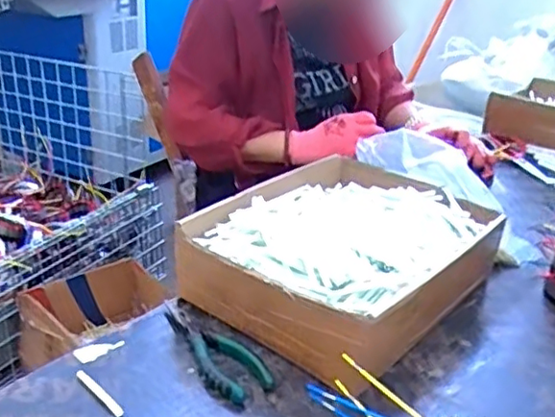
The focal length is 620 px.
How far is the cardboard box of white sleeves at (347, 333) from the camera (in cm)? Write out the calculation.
Opposite edges: (195, 212), (448, 315)
Actual size across the line of sight ≈ 30.8 cm
Size in pixels = √((448 − 195)² + (315 − 212)²) = 273 px
Depth = focal length × actual size ÷ size in pixels = 620 × 30.8 ÷ 273 = 69.9 cm
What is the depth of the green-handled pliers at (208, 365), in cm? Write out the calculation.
Opposite edges: (165, 307), (275, 387)
Actual size across the line of sight ≈ 13.3 cm
Size in pixels = √((275 − 165)² + (387 − 307)²) = 136 px
Depth = focal length × actual size ÷ size in pixels = 620 × 13.3 ÷ 136 = 60.6 cm
